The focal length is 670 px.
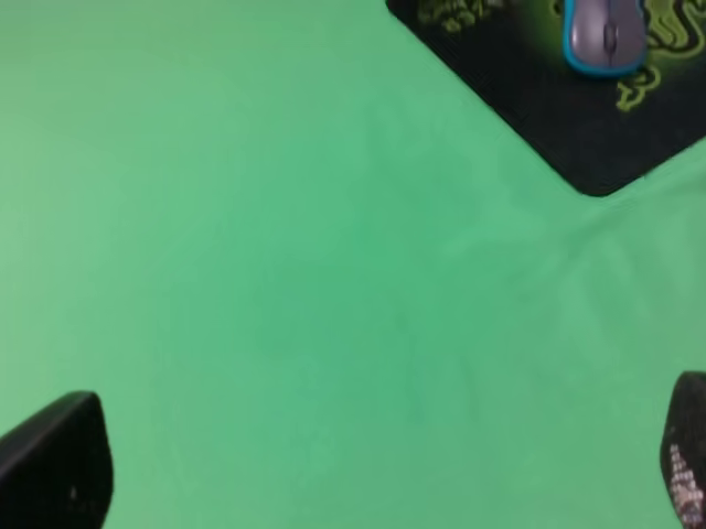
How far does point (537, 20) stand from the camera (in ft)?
1.725

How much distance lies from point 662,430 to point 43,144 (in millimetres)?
439

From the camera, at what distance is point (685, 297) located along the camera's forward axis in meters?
0.400

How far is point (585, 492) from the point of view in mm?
344

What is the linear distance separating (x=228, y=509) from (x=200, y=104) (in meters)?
0.292

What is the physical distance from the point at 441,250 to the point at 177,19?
0.993ft

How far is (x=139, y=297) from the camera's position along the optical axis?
1.361ft

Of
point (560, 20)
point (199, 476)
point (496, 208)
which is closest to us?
point (199, 476)

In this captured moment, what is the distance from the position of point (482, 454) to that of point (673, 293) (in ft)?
0.505

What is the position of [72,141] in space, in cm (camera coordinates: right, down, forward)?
(-20.0, -8.5, 48.4)

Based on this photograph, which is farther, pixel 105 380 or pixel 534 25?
pixel 534 25

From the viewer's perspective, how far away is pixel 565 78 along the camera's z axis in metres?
0.494

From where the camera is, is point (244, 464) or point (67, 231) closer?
point (244, 464)

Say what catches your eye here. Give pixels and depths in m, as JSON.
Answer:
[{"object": "mouse", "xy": [602, 36], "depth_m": 0.481}]

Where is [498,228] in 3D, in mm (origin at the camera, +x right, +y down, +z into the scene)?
(94, -21, 430)

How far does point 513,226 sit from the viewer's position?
43.1 centimetres

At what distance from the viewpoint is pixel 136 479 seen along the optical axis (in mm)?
356

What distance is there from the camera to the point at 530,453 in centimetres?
35.5
